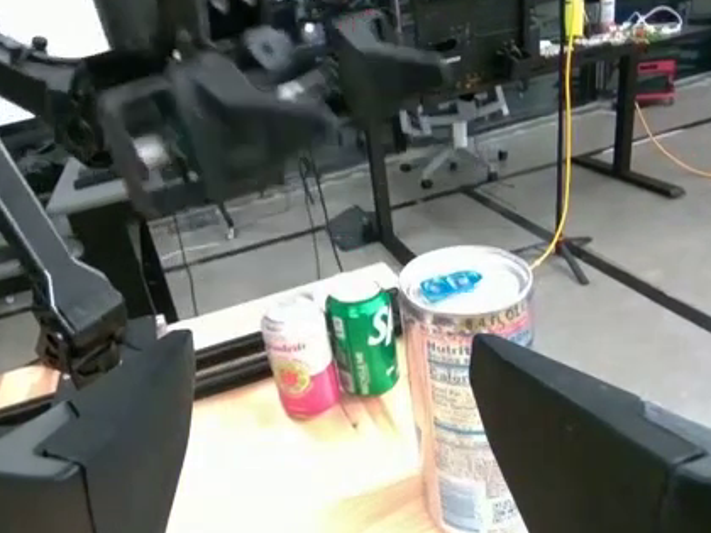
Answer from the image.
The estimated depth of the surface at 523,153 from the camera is 3.76 m.
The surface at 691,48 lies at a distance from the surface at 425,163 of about 2.57 m.
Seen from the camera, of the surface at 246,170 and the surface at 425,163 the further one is the surface at 425,163.
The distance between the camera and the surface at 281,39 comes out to 0.30 m.
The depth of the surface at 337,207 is 3.37 m.
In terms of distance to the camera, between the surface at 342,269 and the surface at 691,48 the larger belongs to the surface at 691,48.
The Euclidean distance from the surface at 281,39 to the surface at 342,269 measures 2.42 m.
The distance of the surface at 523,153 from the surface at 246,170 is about 3.78 m.
